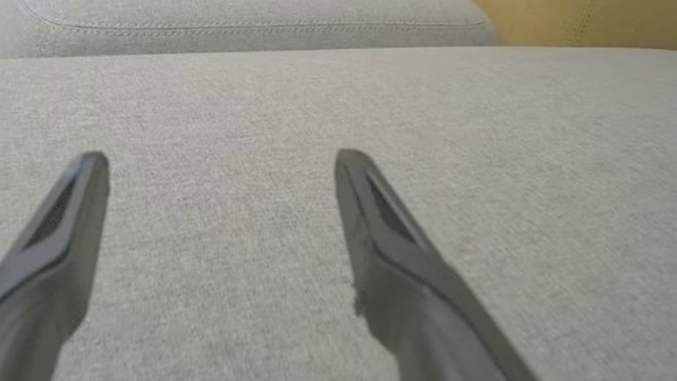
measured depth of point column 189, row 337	16.1 cm
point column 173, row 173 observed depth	22.0 cm
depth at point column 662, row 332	21.4 cm
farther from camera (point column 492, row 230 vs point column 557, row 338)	Point column 492, row 230
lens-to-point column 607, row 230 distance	25.4 cm
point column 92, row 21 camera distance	44.9 cm
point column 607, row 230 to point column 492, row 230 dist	5.2 cm
